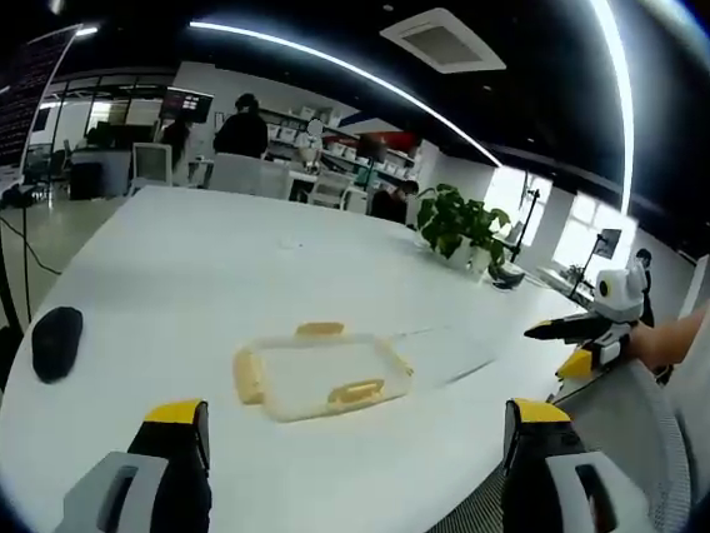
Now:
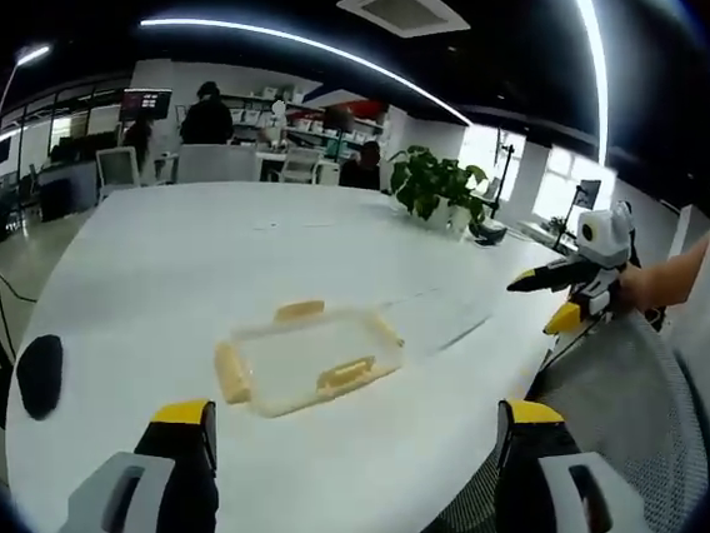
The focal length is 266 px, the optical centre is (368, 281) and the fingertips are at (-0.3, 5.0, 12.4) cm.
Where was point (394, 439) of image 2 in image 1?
[394, 458]
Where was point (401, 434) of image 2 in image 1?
[402, 455]
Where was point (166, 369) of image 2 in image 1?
[184, 363]
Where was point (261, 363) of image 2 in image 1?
[278, 372]
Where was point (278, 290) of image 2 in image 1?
[298, 308]
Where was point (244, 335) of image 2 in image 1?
[264, 345]
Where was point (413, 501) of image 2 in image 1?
[405, 517]
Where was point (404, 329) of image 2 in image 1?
[414, 360]
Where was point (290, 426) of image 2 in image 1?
[300, 433]
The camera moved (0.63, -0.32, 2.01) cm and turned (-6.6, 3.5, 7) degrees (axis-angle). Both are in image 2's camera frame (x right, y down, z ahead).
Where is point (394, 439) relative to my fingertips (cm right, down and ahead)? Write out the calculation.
Match in image 1: (394, 458)
Lens distortion: too large to triangulate
Depth ≈ 19.6 cm
Right of the camera ≈ 2.2 cm
Down from the camera ≈ 13.5 cm
From the fingertips = (right, down, depth) − fingertips = (2.2, 13.5, 19.6) − (-0.3, 5.0, 12.4) = (2.5, 8.5, 7.2) cm
Between the fingers? no
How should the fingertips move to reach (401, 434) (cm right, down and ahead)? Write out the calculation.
Match in image 1: (402, 455)
Lens distortion: too large to triangulate
Depth ≈ 20.2 cm
Right of the camera ≈ 2.9 cm
Down from the camera ≈ 13.3 cm
From the fingertips = (right, down, depth) − fingertips = (2.9, 13.3, 20.2) − (-0.3, 5.0, 12.4) = (3.2, 8.3, 7.8) cm
Between the fingers? no
